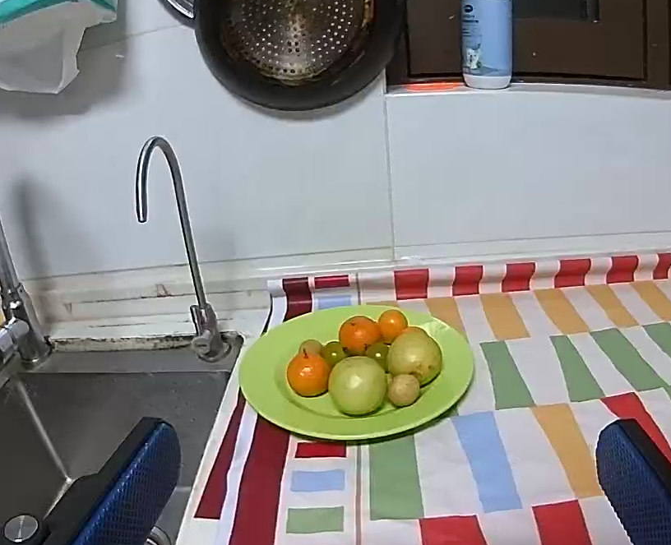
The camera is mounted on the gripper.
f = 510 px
- camera to the spot at (289, 194) distance pls
- 58.9 centimeters
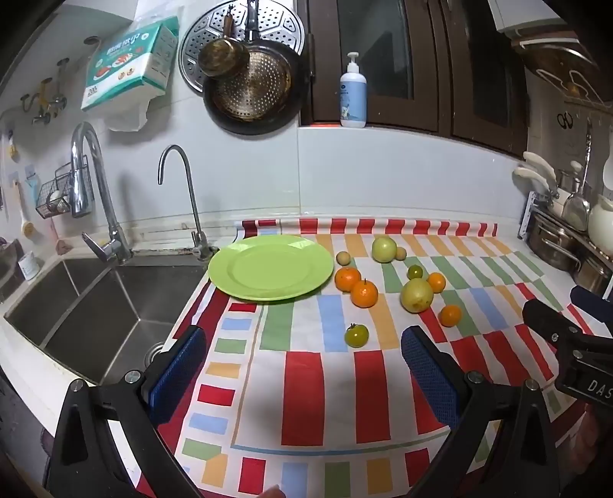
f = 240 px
- camera to the spot at (388, 370) distance pls
- 23.3 centimeters
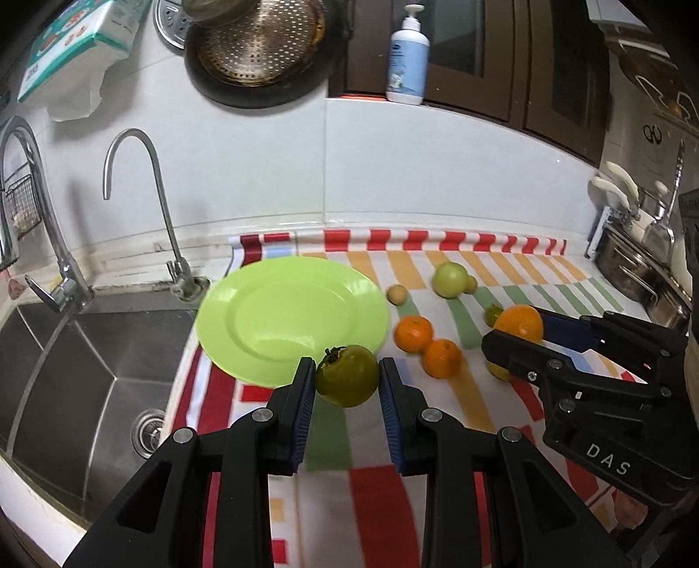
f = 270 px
- camera to the spot at (196, 426) distance pls
- 19.3 centimeters
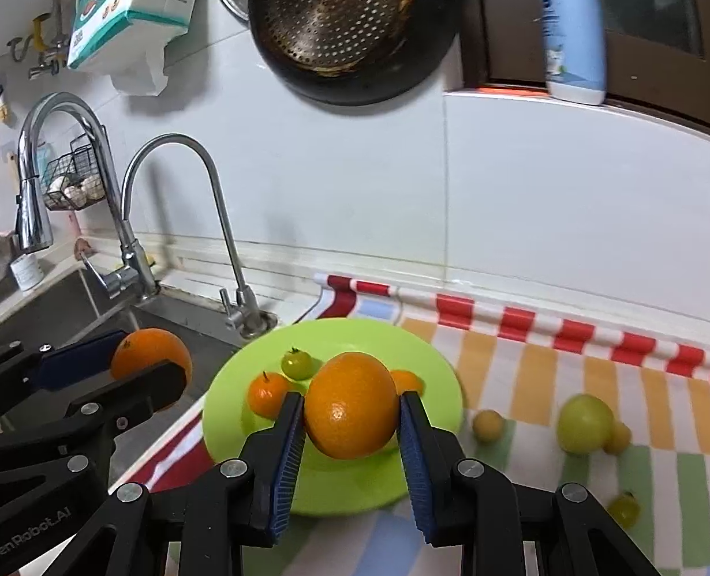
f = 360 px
- camera to the spot at (380, 401) distance pls
- 10.4 centimeters
